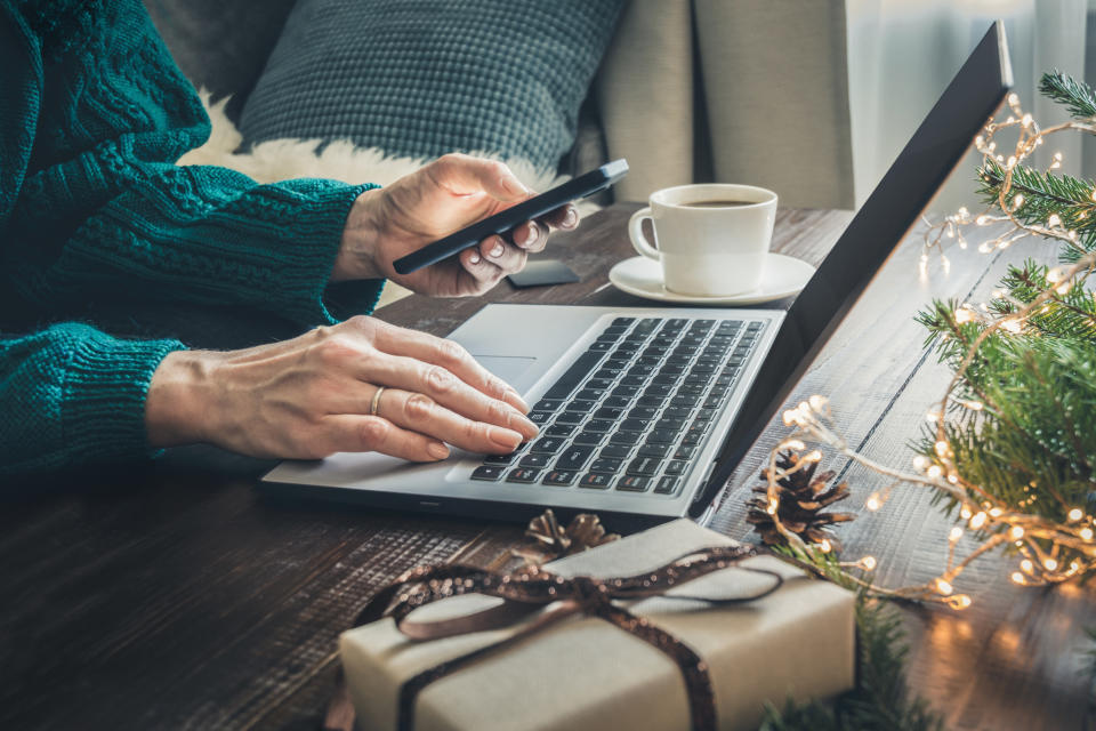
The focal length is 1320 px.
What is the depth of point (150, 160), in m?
0.951
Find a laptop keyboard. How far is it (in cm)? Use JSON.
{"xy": [631, 407], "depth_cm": 71.7}
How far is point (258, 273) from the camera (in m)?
0.900
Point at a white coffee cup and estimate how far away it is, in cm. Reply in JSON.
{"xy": [708, 237], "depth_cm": 88.1}
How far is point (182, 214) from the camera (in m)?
0.917
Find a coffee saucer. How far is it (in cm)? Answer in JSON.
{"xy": [771, 287], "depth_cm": 90.6}
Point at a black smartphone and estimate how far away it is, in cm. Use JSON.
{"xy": [513, 216], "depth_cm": 82.4}
